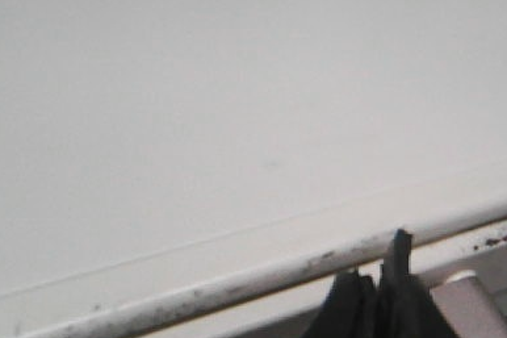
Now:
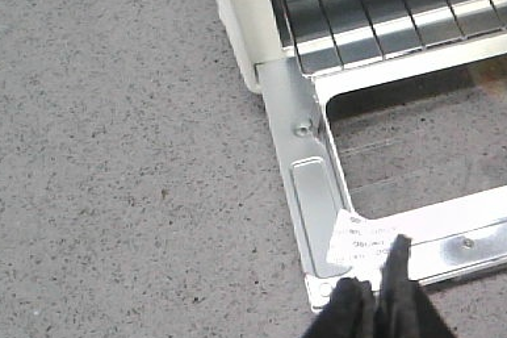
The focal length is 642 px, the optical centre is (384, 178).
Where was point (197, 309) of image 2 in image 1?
out of view
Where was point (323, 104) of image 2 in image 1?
out of view
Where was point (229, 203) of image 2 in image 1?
out of view
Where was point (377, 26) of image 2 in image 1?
out of view
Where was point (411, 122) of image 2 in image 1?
out of view
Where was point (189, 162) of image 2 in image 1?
out of view
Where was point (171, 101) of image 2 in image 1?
out of view
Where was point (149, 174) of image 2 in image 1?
out of view
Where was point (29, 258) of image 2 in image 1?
out of view
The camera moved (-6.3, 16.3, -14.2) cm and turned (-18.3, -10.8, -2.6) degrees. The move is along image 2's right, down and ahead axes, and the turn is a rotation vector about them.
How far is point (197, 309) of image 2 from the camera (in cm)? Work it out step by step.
Same point in image 1: out of view, so can't triangulate
Depth: about 34.5 cm
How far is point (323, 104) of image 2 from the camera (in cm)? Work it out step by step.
Same point in image 1: out of view, so can't triangulate
Depth: about 36.8 cm
